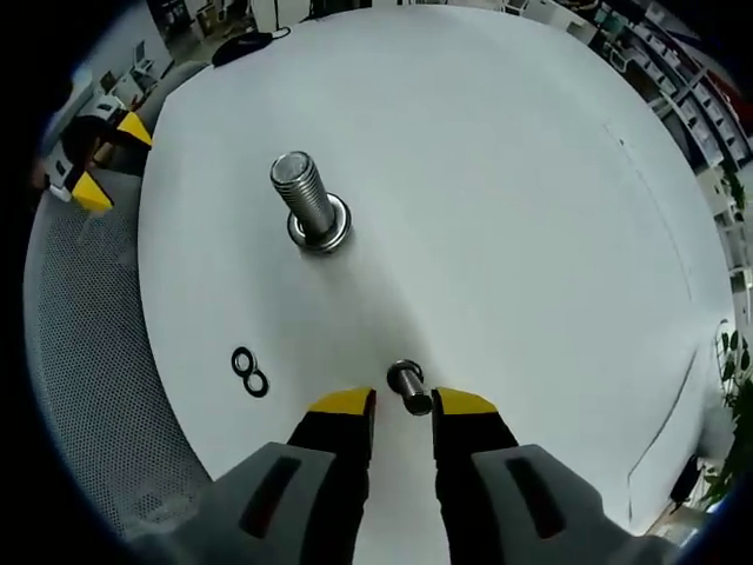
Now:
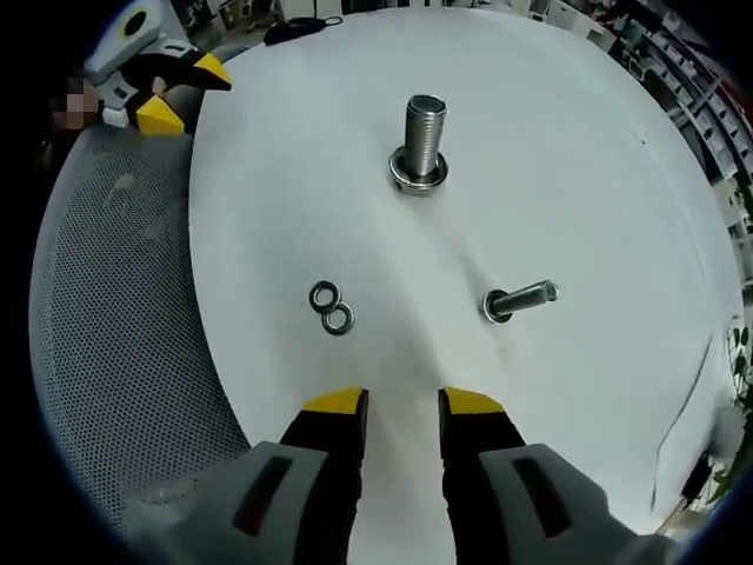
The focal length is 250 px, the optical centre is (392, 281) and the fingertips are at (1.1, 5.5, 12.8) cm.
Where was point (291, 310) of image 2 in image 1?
[219, 370]
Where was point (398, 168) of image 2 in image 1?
[298, 231]
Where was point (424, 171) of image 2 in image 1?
[322, 229]
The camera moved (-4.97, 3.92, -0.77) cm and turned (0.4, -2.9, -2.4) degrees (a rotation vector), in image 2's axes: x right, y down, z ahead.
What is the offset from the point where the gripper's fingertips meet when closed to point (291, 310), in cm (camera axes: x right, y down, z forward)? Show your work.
Match in image 1: (219, 370)
Lens distortion: too large to triangulate
Estimated depth ≈ 14.3 cm
Right of the camera ≈ -6.2 cm
Down from the camera ≈ 1.7 cm
From the fingertips = (right, down, depth) - fingertips = (-6.2, 1.7, 14.3) - (1.1, 5.5, 12.8) = (-7.3, -3.8, 1.5) cm
Between the fingers? no
